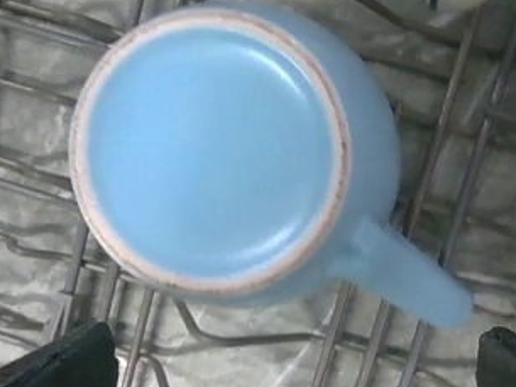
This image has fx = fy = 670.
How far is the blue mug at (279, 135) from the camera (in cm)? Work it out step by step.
Actual size ≈ 6.1 cm
Edges: (263, 304), (291, 13)
Apparent size = √((291 - 263)² + (304 - 13)²) = 292 px
Depth = focal length · actual size / apparent size = 670 · 6.1 / 292 = 14.0 cm
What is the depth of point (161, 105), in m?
0.132
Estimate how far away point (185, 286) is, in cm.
13.7
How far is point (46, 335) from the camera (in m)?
0.265
